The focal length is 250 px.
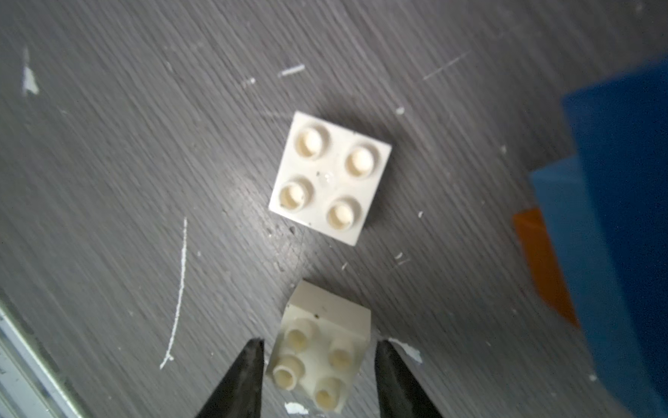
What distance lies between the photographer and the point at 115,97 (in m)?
0.10

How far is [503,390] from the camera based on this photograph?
3.87 inches

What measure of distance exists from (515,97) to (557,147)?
0.066 ft

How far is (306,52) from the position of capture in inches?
3.51

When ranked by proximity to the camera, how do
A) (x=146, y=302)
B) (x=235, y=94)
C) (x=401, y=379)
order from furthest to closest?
1. (x=146, y=302)
2. (x=235, y=94)
3. (x=401, y=379)

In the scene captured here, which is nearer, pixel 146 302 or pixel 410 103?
pixel 410 103

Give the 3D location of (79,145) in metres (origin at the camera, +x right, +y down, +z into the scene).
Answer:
(-0.115, -0.027, 0.112)

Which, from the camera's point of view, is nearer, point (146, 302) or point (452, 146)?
point (452, 146)

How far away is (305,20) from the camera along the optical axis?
0.09 m

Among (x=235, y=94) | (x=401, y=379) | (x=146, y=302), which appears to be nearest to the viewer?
(x=401, y=379)

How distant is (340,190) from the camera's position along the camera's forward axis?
3.03 inches

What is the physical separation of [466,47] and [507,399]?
0.393 ft

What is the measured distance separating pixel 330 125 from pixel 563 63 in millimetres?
73

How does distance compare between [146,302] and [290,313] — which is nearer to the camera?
[290,313]

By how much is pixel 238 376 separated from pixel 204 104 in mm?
91

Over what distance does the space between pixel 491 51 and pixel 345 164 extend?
0.06 meters

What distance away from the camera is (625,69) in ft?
0.25

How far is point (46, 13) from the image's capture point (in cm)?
10.4

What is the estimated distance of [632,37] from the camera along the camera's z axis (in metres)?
0.07

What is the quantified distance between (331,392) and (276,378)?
0.02 m

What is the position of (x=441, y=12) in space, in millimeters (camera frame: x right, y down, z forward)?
(34, -58, 80)

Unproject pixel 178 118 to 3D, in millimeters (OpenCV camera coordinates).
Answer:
(-63, -34, 102)

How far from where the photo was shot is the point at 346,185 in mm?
77
